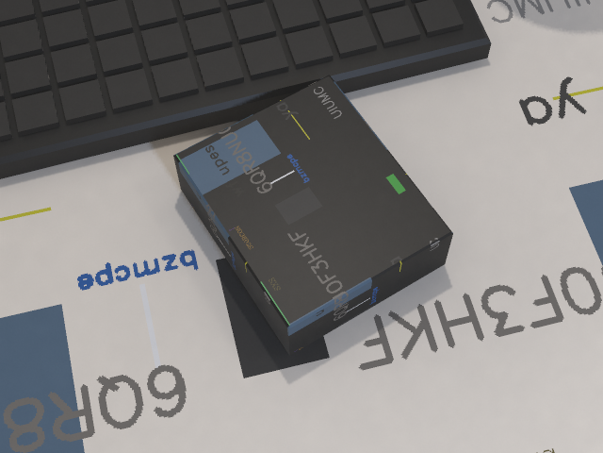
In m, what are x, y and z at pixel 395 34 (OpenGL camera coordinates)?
(0.039, 0.080, -0.421)

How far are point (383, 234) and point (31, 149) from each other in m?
0.144

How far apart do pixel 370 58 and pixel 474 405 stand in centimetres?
14.8

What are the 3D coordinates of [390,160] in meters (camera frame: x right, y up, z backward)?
(0.033, 0.025, -0.380)

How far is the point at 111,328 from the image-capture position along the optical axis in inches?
14.91

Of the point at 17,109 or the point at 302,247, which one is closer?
the point at 302,247

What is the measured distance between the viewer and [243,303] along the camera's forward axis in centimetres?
38.3

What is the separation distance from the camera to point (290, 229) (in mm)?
367

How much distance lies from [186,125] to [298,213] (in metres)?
0.072

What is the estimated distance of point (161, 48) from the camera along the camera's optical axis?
0.418 meters

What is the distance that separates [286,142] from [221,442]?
11.3 centimetres

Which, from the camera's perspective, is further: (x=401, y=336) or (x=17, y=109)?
(x=17, y=109)

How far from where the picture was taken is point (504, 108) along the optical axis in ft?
1.391

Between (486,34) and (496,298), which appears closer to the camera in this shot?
(496,298)

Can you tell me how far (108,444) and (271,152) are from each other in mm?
122

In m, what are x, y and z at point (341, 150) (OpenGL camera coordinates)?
(0.015, 0.029, -0.383)

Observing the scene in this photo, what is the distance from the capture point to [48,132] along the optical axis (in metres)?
0.403

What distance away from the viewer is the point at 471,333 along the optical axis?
37.7 cm

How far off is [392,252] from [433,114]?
0.279 ft

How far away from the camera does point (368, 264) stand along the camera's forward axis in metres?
0.360

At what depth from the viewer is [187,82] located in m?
0.410
